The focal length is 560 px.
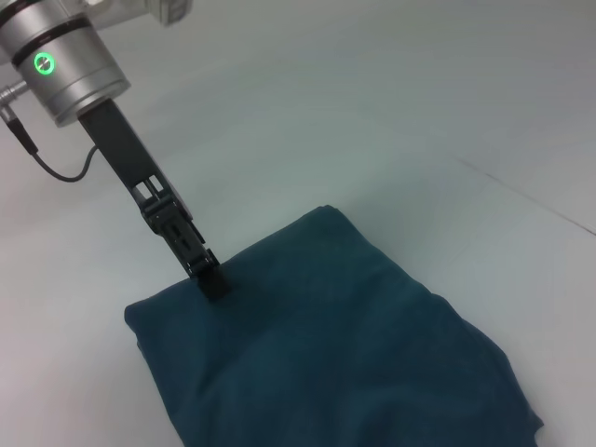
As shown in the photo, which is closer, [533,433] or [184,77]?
[533,433]

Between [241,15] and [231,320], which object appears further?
[241,15]

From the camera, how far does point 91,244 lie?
0.53 m

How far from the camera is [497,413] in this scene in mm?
384

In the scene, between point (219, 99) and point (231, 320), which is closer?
point (231, 320)

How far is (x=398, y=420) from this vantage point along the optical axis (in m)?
0.39

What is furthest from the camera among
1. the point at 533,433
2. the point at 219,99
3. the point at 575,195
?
the point at 219,99

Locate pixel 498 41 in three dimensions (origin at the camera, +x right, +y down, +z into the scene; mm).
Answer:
(257, -243, 752)

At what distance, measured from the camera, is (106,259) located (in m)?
0.51

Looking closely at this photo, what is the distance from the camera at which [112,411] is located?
409 millimetres

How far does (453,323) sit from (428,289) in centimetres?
3.9

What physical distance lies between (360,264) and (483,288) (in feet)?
0.33

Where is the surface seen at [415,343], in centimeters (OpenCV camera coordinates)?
(8.4, 8.9, 42.7)

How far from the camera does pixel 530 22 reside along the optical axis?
0.78 m

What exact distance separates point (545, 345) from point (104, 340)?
1.111 feet

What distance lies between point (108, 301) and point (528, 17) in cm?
67.5

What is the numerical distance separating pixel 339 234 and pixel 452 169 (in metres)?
0.15

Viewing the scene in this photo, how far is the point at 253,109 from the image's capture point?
67.2cm

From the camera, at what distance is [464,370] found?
1.338ft

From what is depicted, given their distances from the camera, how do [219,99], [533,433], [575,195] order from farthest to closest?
[219,99] → [575,195] → [533,433]

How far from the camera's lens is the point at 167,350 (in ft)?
1.42

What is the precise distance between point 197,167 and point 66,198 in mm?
135

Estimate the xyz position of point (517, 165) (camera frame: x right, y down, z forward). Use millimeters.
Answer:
(213, -60, 568)
